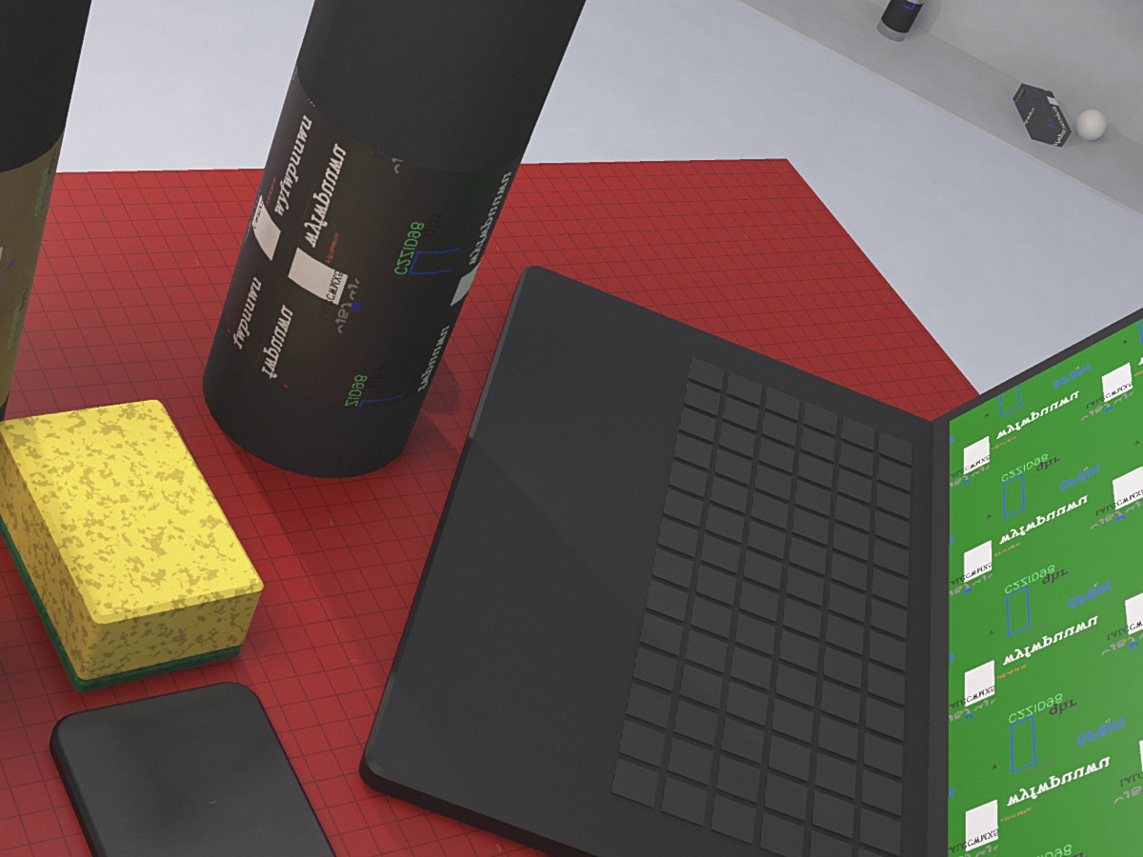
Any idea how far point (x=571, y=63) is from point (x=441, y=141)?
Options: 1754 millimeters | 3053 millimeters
1754 millimeters

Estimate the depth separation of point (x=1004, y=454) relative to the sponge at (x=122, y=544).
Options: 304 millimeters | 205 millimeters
205 millimeters

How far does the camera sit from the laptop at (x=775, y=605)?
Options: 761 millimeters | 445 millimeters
761 millimeters

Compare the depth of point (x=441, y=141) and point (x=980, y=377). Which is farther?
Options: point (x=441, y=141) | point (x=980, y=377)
point (x=980, y=377)

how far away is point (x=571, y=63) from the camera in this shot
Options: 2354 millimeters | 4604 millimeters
2354 millimeters

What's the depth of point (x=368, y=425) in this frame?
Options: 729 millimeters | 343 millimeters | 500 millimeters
729 millimeters

